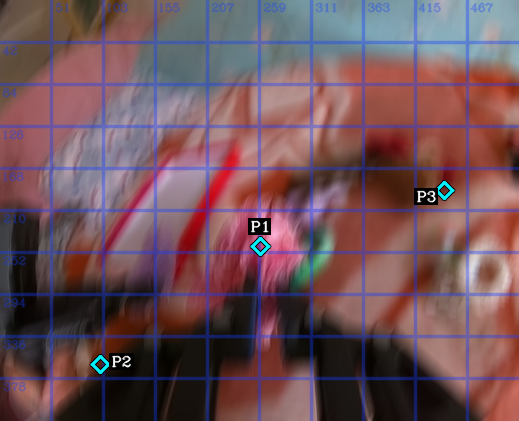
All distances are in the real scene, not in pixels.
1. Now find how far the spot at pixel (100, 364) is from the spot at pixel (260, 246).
0.352 metres
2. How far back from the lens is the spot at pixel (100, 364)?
0.224 metres
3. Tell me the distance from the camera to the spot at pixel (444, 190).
0.187 metres
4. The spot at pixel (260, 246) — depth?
0.113 metres
